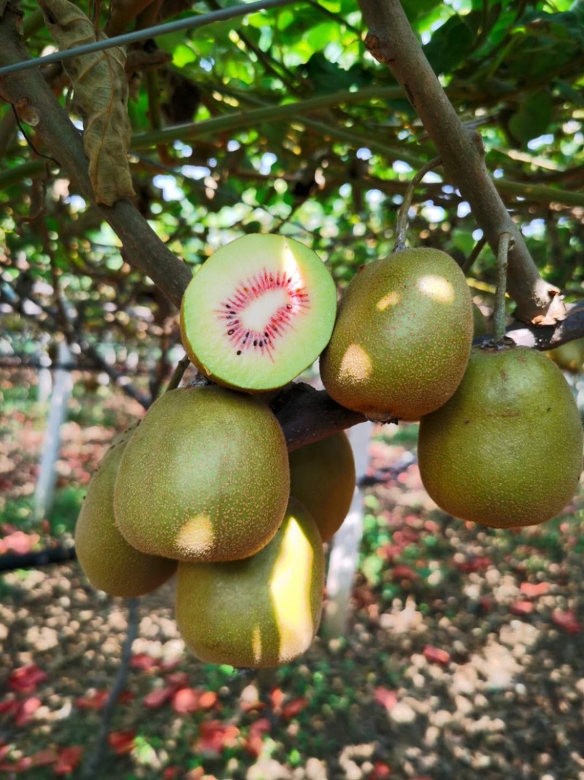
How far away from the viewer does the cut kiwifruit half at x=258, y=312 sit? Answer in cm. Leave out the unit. 29.9
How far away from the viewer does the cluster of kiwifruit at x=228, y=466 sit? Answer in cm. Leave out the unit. 28.4
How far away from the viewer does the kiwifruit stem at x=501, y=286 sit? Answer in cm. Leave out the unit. 29.9
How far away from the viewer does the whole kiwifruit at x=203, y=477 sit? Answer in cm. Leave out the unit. 28.4
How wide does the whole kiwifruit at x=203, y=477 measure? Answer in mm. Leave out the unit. 52
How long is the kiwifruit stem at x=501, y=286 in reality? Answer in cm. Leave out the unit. 3.4
